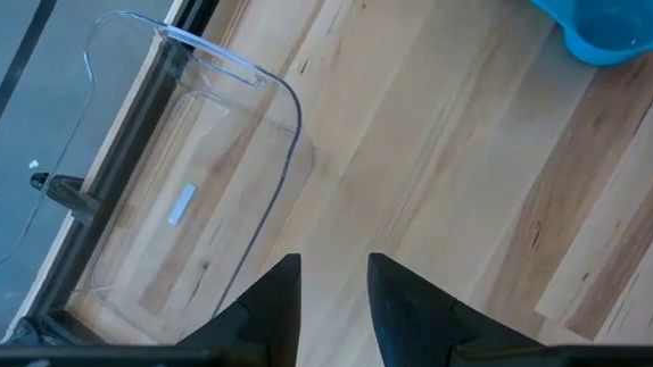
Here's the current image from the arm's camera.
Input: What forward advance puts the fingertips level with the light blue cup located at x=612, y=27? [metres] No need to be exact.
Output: 0.21
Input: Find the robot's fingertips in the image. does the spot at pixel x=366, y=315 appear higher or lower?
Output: lower
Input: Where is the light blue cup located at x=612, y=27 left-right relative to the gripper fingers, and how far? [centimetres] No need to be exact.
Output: right by 22
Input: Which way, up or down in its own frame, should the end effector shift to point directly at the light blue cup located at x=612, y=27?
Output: up
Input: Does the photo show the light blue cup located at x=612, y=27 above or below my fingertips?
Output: above
